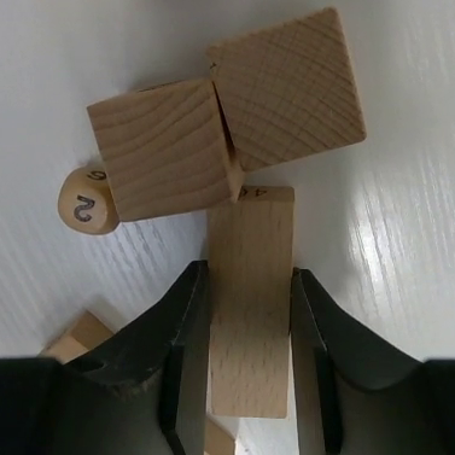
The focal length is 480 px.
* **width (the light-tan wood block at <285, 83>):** 2.9 cm
